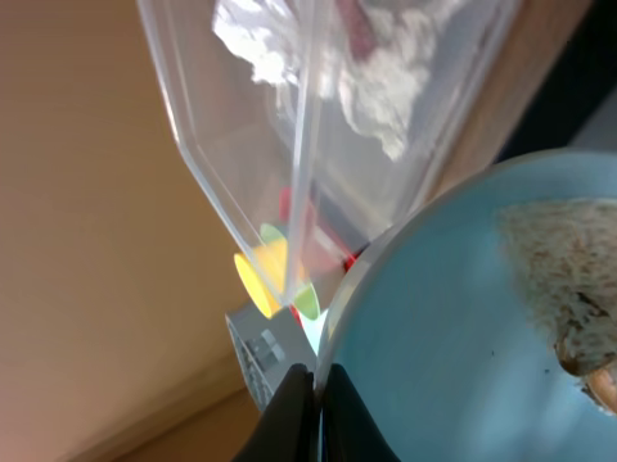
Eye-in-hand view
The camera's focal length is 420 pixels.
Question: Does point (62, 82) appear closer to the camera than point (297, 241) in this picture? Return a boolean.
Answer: false

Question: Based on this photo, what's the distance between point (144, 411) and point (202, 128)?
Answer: 102.7 cm

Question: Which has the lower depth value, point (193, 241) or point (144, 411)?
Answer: point (193, 241)

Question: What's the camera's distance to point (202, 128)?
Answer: 35.8 cm

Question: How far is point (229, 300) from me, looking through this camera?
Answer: 99.9 cm

